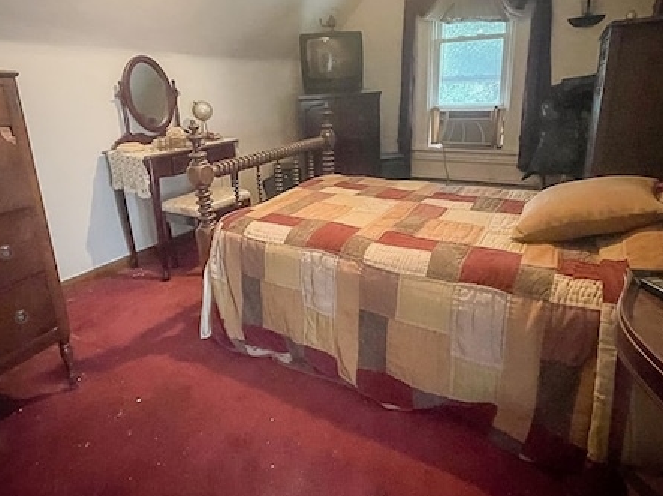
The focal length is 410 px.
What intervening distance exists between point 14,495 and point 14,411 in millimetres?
417

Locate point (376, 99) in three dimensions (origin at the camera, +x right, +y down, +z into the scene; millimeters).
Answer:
(432, -1434, 3843)

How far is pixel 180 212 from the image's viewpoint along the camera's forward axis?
8.41ft

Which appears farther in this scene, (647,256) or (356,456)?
(356,456)

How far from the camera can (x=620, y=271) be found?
3.72ft

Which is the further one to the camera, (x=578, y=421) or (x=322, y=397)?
(x=322, y=397)

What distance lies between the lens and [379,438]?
4.78 ft

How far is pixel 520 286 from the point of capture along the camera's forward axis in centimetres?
120

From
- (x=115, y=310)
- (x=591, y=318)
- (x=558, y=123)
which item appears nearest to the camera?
(x=591, y=318)

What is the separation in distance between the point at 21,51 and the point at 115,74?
532mm

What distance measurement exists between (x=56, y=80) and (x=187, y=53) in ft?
3.29

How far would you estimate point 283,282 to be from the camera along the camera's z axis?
1.61 meters

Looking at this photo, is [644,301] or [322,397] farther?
[322,397]

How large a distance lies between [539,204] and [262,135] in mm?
2979

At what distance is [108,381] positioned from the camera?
1781 millimetres

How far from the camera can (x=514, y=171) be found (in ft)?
13.1

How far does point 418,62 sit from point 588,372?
3589mm

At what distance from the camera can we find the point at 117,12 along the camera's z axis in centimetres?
229

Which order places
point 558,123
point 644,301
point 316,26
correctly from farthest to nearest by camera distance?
point 316,26
point 558,123
point 644,301

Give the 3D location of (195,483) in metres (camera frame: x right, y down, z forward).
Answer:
(-0.41, 0.70, 1.34)

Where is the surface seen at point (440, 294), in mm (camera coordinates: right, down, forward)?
(340, 138, 1305)

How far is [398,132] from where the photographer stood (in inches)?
168

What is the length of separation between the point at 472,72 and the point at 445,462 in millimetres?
3578
